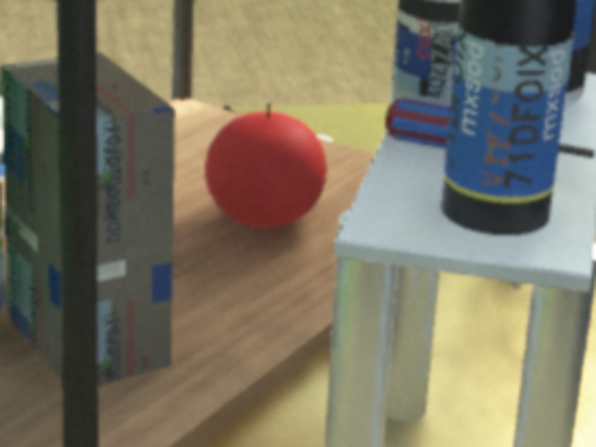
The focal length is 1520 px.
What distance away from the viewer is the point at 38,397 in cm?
84.0

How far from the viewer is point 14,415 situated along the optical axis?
0.824m

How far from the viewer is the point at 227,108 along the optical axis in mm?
1256

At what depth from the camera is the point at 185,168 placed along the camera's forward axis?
1121 millimetres

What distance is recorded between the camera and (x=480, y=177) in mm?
598

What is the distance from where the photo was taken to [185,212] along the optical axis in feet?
3.460
